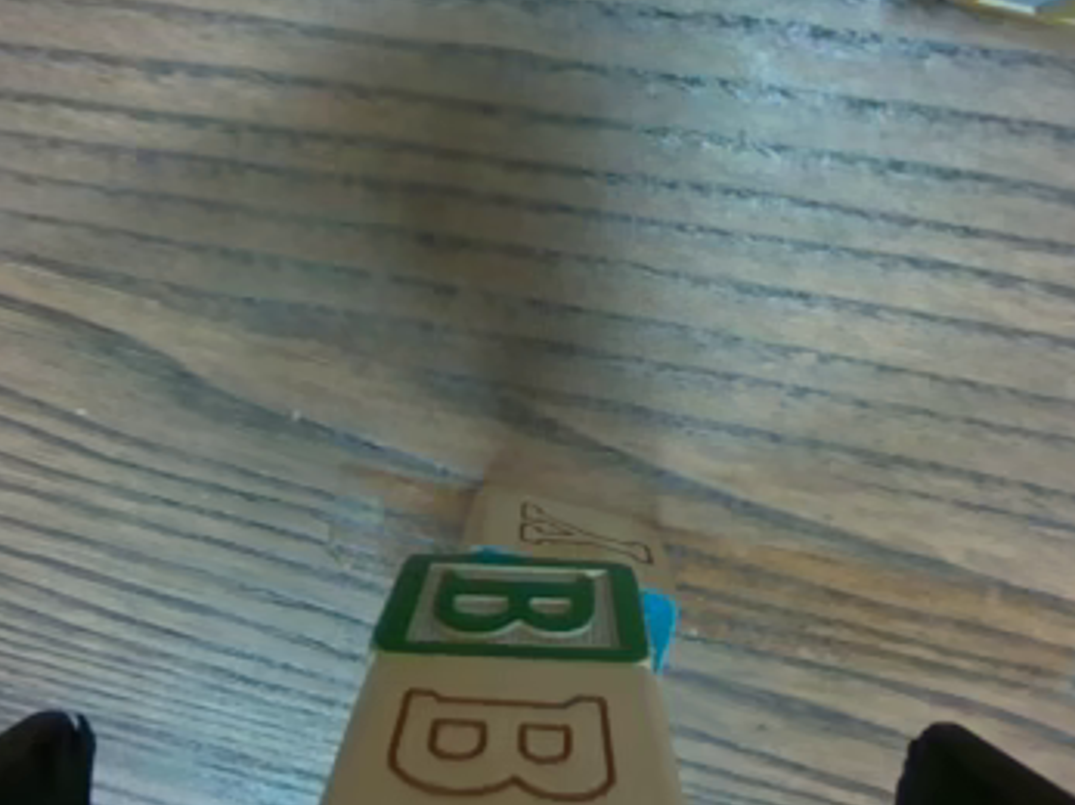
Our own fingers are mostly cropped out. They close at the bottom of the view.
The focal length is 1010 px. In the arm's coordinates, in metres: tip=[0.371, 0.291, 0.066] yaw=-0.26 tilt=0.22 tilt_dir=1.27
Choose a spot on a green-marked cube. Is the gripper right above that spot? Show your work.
Green-marked cube: at (494, 605)
Where the gripper would land: (522, 559)
Error right in the picture ≈ -0.003 m
Error up in the picture ≈ 0.008 m, after correcting for the viewing angle (in raw pixels, the point is below the landing spot)
Picture right, in the arm's axes = (cos(yaw), sin(yaw)) = (cos(-0.26), sin(-0.26)) = (0.966, -0.257)
Picture up, in the arm's axes = (-sin(yaw), cos(yaw)) = (0.257, 0.966)
Move = error right * picture right + error up * picture up = -0.003 * (0.966, -0.257) + 0.008 * (0.257, 0.966) = (-0.001, 0.008) m
New position = tip + move = (0.371, 0.291) + (-0.001, 0.008) = (0.370, 0.299) m
Length of the move = sqrt((-0.001)^2 + 0.008^2) = 0.008 m
Lined up (within 0.02 m)? 0.008 < 0.02, so yes
